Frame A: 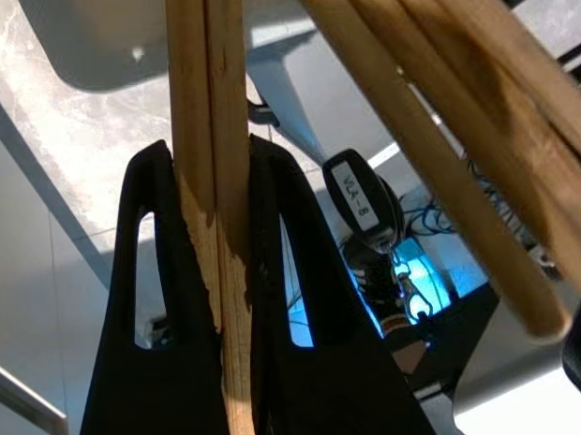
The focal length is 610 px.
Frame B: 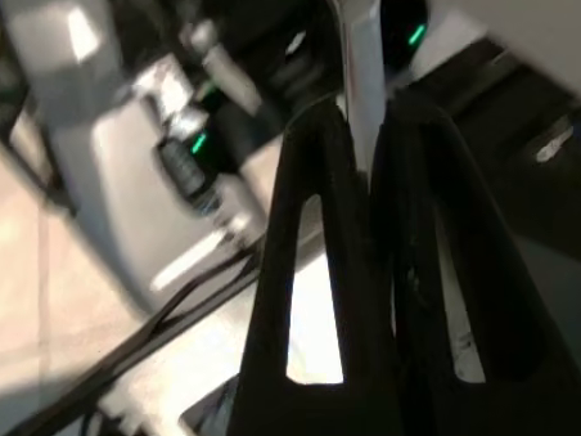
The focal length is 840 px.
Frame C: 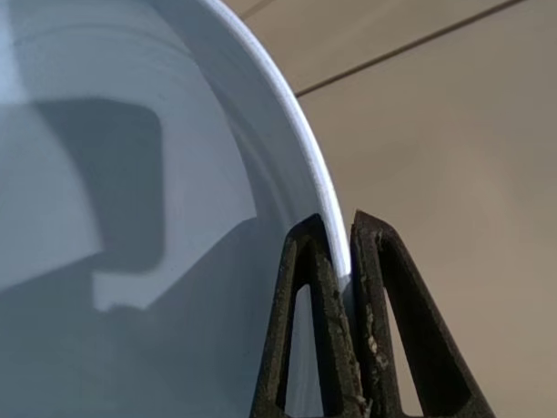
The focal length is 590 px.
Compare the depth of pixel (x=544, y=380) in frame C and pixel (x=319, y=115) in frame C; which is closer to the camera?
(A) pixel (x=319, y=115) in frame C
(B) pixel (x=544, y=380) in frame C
(B)
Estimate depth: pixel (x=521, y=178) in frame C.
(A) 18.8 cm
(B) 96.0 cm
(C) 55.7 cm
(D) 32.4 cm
(D)
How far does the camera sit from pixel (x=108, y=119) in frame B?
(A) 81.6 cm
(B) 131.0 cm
(A)
